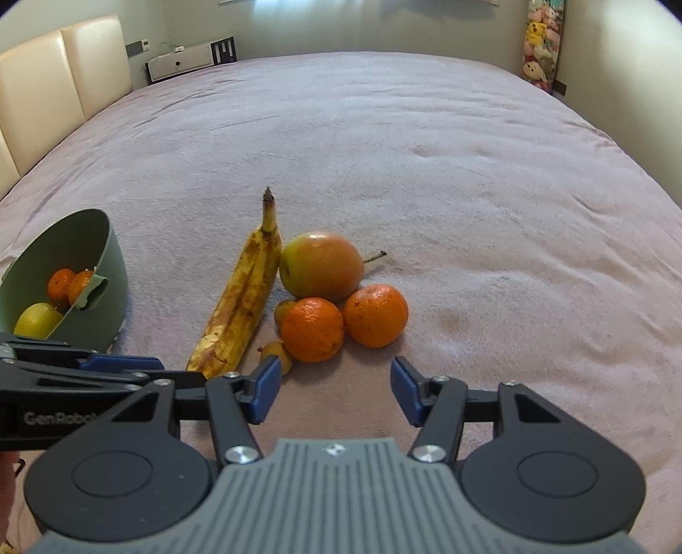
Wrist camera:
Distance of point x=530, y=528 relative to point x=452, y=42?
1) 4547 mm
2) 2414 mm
2) 2414 mm
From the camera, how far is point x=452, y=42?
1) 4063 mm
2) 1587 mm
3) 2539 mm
2) 1587 mm
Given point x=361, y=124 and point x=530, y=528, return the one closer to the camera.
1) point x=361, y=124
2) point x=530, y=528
2) point x=530, y=528
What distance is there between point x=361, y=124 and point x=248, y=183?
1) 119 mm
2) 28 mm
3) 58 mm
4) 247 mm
4) 247 mm
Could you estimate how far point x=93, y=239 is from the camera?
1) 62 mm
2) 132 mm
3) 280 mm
3) 280 mm
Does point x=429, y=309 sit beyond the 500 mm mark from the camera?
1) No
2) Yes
1) No
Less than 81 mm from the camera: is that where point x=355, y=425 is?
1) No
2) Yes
1) No
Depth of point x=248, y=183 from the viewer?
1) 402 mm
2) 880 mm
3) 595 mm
1) 402 mm
